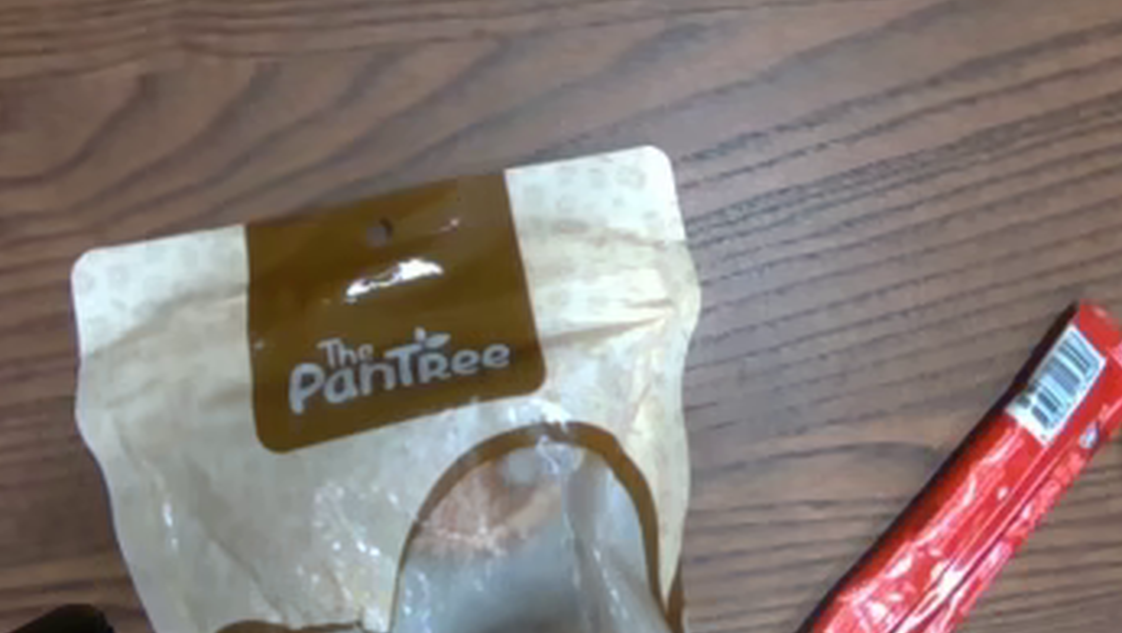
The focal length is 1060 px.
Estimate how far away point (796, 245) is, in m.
0.300
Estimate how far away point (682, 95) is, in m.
0.299
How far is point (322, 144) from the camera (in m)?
0.282
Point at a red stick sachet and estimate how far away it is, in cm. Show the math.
Location: (893, 615)
Edges: (901, 514), (984, 582)
Size in the image = sqrt((984 - 901)^2 + (582 - 514)^2) = 107 px
True size: about 2.9 cm
Distance = focal length * true size / size in the image = 1060 * 2.9 / 107 = 28.7 cm
